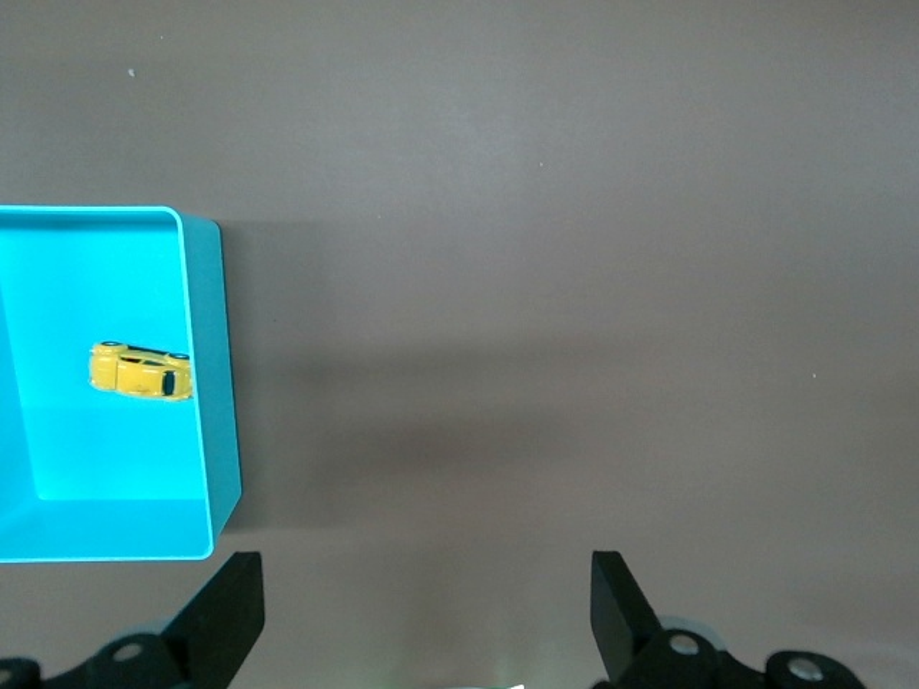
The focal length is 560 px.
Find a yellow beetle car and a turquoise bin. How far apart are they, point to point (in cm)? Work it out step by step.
Yellow beetle car: at (125, 369), depth ≈ 54.0 cm
Turquoise bin: at (112, 474), depth ≈ 60.6 cm
Difference across the image ≈ 12.9 cm
Depth difference = 60.6 − 54.0 = 6.6 cm
Distance = √(difference across the image² + depth difference²) = √(12.9² + 6.6²) = 14.5 cm
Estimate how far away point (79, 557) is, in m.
0.52
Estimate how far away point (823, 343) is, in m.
0.59
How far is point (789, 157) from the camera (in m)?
0.55
